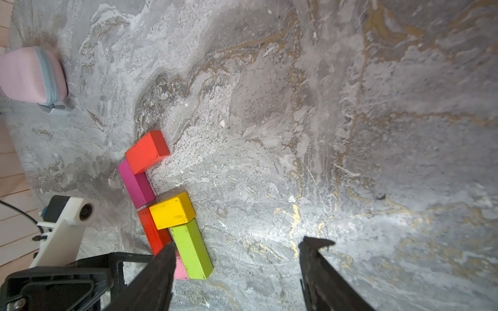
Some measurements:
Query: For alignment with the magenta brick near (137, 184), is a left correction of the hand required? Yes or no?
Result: Yes.
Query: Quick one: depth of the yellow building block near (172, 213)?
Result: About 0.202 m.
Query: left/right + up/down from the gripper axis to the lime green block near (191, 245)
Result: 0.055 m left; 0.085 m down.
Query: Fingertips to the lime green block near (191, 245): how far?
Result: About 0.123 m.
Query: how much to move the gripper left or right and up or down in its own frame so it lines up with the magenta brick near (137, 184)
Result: 0.131 m left; 0.044 m down.
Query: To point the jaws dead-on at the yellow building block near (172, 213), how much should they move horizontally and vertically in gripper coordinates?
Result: 0.079 m left; 0.060 m down.
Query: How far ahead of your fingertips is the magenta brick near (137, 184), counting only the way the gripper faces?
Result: About 0.120 m.
